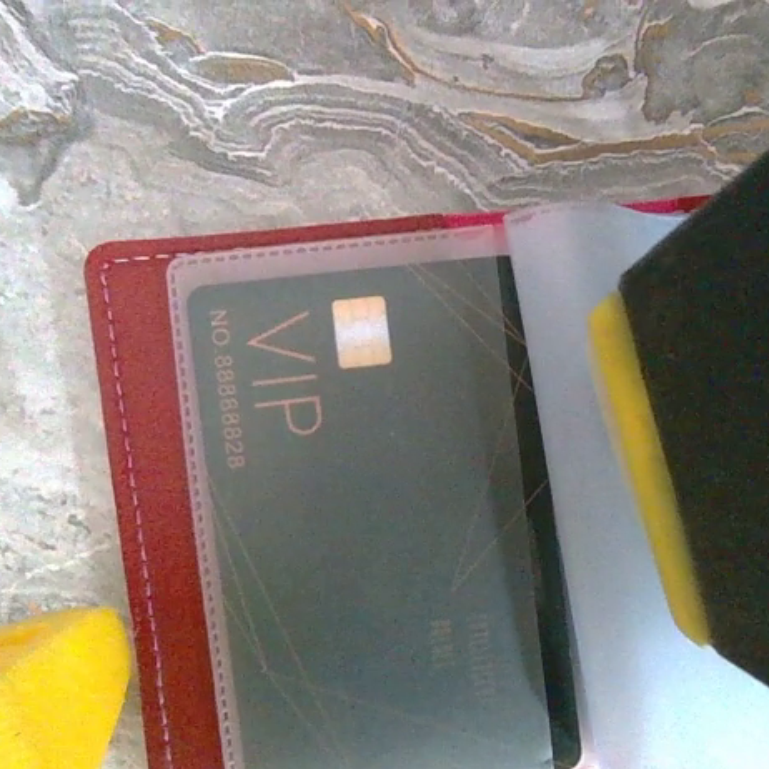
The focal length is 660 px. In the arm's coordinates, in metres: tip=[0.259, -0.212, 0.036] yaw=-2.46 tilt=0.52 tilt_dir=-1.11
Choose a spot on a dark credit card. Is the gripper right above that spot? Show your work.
Dark credit card: pixel (368, 550)
Spot straight below the gripper: (440, 616)
Offset right in the picture ~ -0.012 m
Offset up in the picture ~ 0.012 m
Picture right, in the arm's axes = (cos(yaw), sin(yaw)) = (cos(-2.46), sin(-2.46)) = (-0.777, -0.630)
Picture up, in the arm's axes = (-sin(yaw), cos(yaw)) = (0.630, -0.777)
Move = offset right * picture right + offset up * picture up = -0.012 * (-0.777, -0.630) + 0.012 * (0.630, -0.777) = (0.017, -0.002) m
Target = tip + move = (0.259, -0.212) + (0.017, -0.002) = (0.276, -0.214) m
Length of the move = sqrt(0.017**2 + (-0.002)**2) = 0.017 m
Lined up (within 0.02 m)? 0.017 < 0.02, so yes
